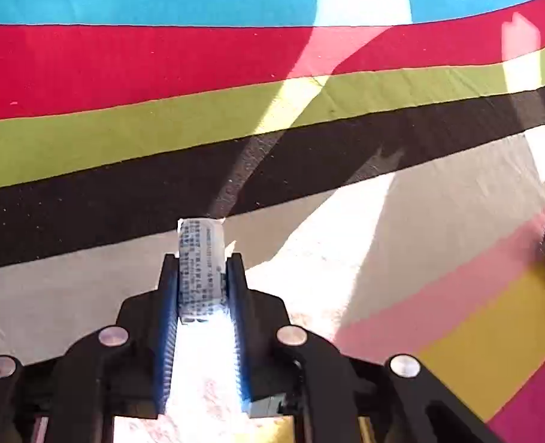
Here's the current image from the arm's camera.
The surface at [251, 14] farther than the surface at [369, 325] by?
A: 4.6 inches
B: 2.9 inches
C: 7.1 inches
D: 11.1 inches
A
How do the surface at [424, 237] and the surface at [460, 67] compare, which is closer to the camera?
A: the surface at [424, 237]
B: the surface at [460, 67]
A
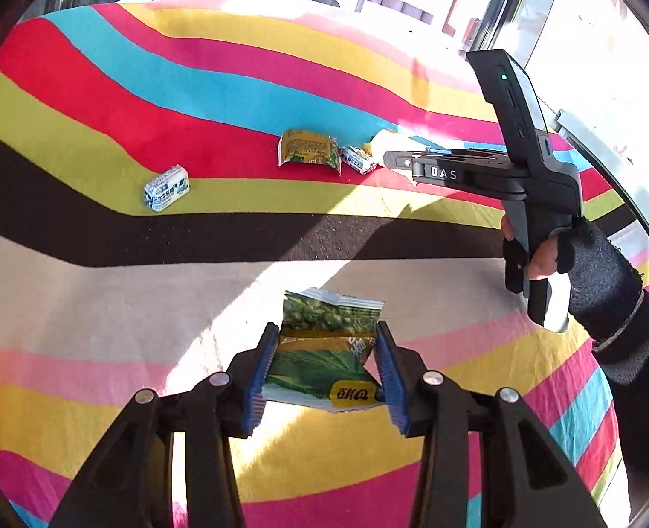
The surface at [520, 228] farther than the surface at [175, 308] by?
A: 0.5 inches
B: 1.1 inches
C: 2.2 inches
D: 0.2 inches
B
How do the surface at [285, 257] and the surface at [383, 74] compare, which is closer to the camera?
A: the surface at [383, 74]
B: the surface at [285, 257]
B
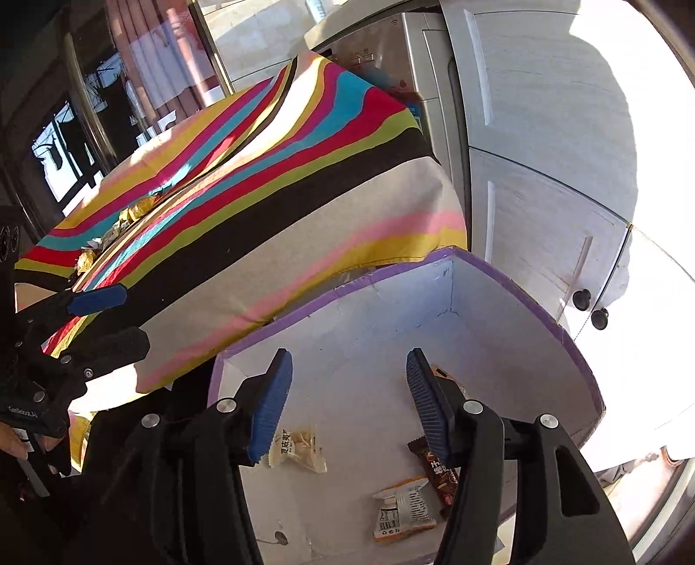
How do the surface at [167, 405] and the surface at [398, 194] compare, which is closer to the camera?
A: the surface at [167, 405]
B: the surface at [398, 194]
B
